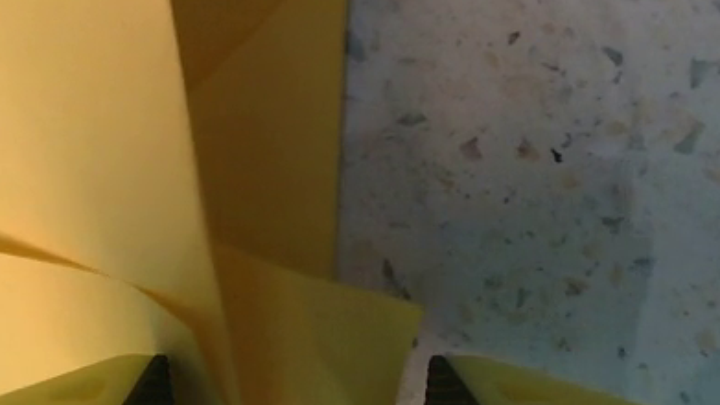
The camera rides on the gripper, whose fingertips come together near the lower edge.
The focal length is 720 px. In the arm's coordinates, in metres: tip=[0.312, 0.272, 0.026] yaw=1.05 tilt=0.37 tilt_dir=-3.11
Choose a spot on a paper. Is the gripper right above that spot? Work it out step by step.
Paper: pixel (286, 376)
Going straight down, the gripper lands at: (298, 391)
Error right in the image ~ -0.001 m
Error up in the image ~ 0.004 m
Image right, in the arm's axes = (cos(yaw), sin(yaw)) = (cos(1.05), sin(1.05)) = (0.498, 0.867)
Image up, in the arm's axes = (-sin(yaw), cos(yaw)) = (-0.867, 0.498)
Move = error right * image right + error up * image up = -0.001 * (0.498, 0.867) + 0.004 * (-0.867, 0.498) = (-0.004, 0.001) m
New position = tip + move = (0.312, 0.272) + (-0.004, 0.001) = (0.308, 0.273) m
Distance to move = sqrt((-0.004)**2 + 0.001**2) = 0.004 m
Lined up (within 0.02 m)? 0.004 < 0.02, so yes
